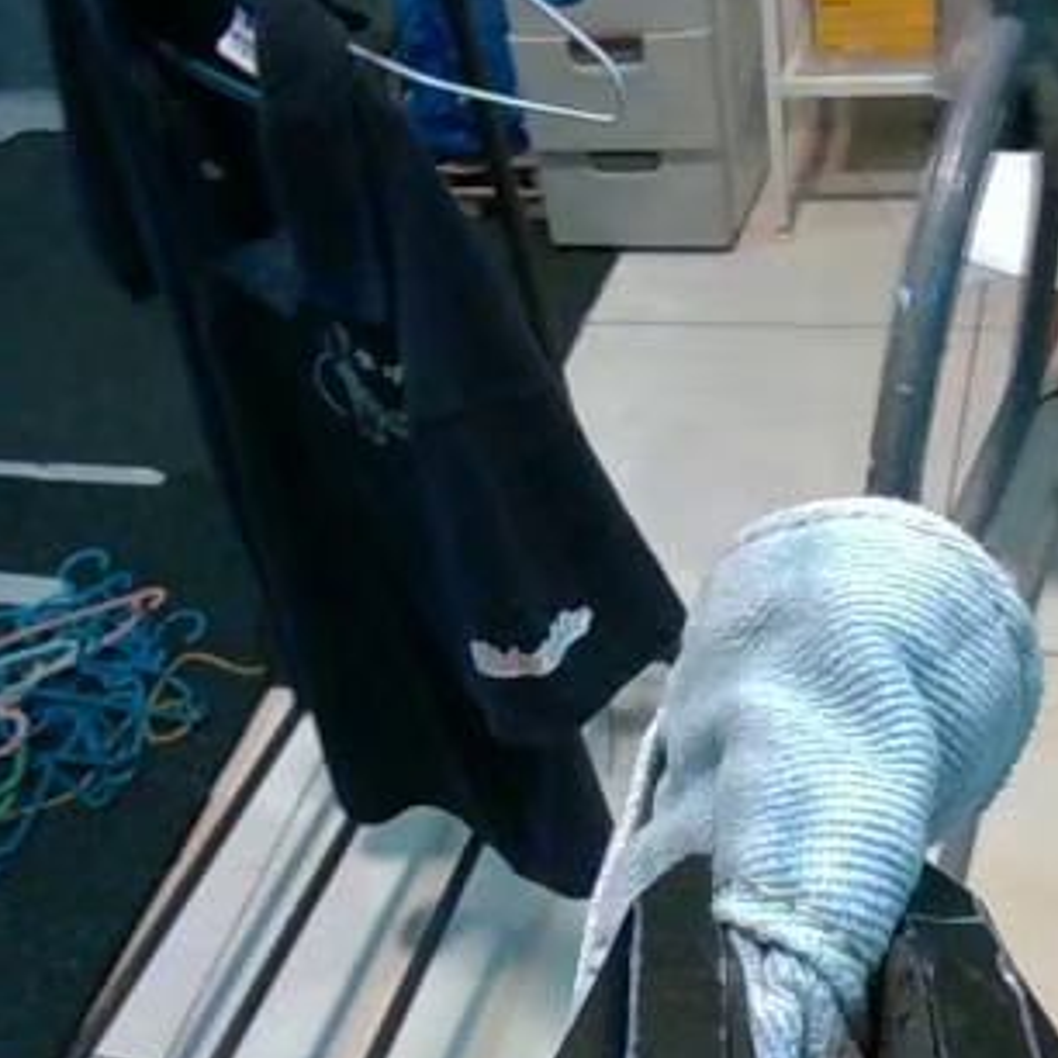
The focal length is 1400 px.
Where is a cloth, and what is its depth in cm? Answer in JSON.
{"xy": [465, 589], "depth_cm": 77.6}
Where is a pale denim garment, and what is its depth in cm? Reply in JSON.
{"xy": [848, 707], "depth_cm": 9.4}
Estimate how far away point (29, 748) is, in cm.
122.9
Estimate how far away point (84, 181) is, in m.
0.649
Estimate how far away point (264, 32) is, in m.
0.584
